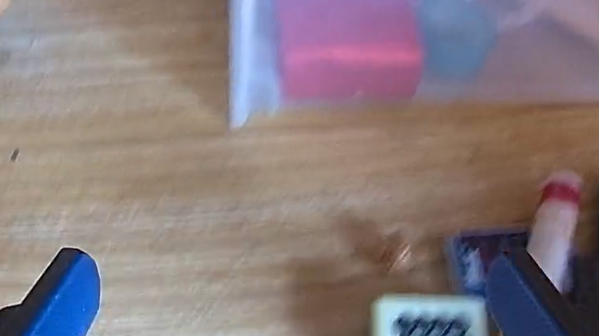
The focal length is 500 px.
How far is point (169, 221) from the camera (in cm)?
16.0
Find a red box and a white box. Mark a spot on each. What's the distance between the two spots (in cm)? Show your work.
Red box: pixel (345, 28), depth ≈ 16.3 cm
White box: pixel (458, 28), depth ≈ 17.0 cm
Offset across the image ≈ 4.2 cm
Depth offset = 17.0 − 16.3 = 0.7 cm
Straight-line distance = √(offset across the image² + depth offset²) = √(4.2² + 0.7²) = 4.3 cm
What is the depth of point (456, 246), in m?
0.157
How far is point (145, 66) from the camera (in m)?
0.207
